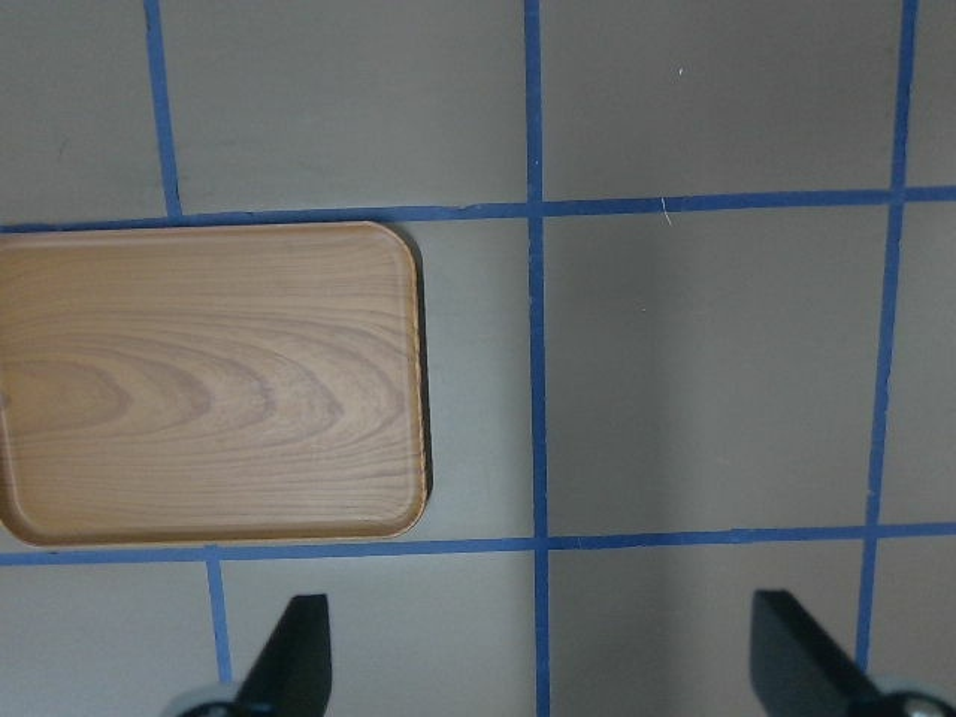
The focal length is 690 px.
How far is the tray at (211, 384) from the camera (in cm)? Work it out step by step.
Physical span ≈ 22.4 cm
Edge pixels: (206, 229), (215, 541)
Apparent span = sqrt((215 - 206)^2 + (541 - 229)^2) = 312 px
Depth = focal length * physical span / apparent span = 690 * 22.4 / 312 = 49.5 cm
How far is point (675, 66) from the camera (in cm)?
44.5
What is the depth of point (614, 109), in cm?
45.0
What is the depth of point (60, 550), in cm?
50.4
